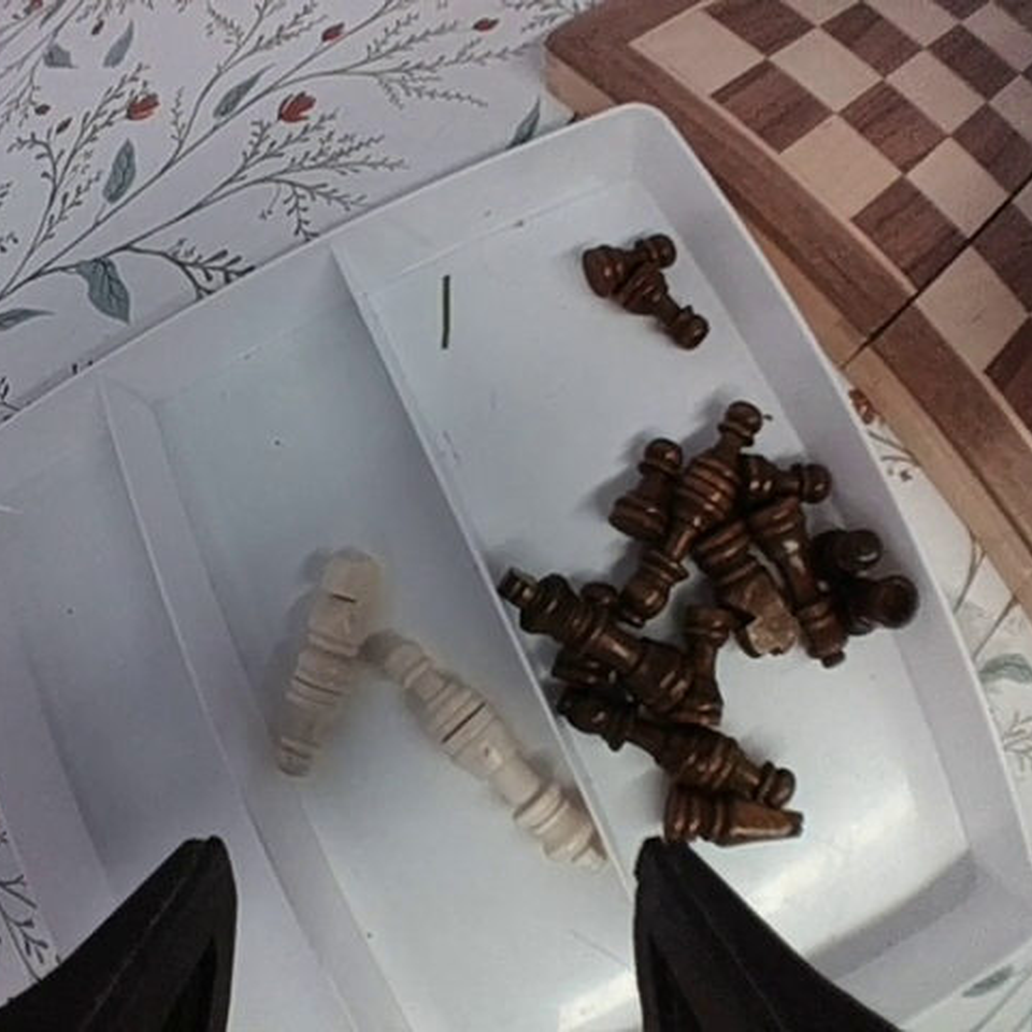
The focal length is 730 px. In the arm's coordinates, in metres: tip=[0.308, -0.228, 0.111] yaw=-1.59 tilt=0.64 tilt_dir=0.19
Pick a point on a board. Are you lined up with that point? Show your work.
Board: at (916, 155)
Where the gripper would land if it went straight down: (489, 766)
Error right in the image ≈ 0.143 m
Error up in the image ≈ 0.176 m
Image right, in the arm's axes = (cos(yaw), sin(yaw)) = (cos(-1.59), sin(-1.59)) = (-0.019, -1.000)
Image up, in the arm's axes = (-sin(yaw), cos(yaw)) = (1.000, -0.019)
Move = error right * image right + error up * image up = 0.143 * (-0.019, -1.000) + 0.176 * (1.000, -0.019) = (0.173, -0.146) m
Goal = tip + move = (0.308, -0.228) + (0.173, -0.146) = (0.481, -0.374) m
Distance to move = sqrt(0.173^2 + (-0.146)^2) = 0.226 m
Lined up (within 0.02 m)? 0.226 >= 0.02, so no
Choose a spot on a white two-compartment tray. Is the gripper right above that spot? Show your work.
White two-compartment tray: at (119, 579)
Where the gripper would land if it went straight down: (489, 766)
Error right in the image ≈ -0.121 m
Error up in the image ≈ 0.052 m
Image right, in the arm's axes = (cos(yaw), sin(yaw)) = (cos(-1.59), sin(-1.59)) = (-0.019, -1.000)
Image up, in the arm's axes = (-sin(yaw), cos(yaw)) = (1.000, -0.019)
Move = error right * image right + error up * image up = -0.121 * (-0.019, -1.000) + 0.052 * (1.000, -0.019) = (0.054, 0.120) m
Goal = tip + move = (0.308, -0.228) + (0.054, 0.120) = (0.362, -0.108) m
Distance to move = sqrt(0.054^2 + 0.120^2) = 0.132 m
Lined up (within 0.02 m)? 0.132 >= 0.02, so no
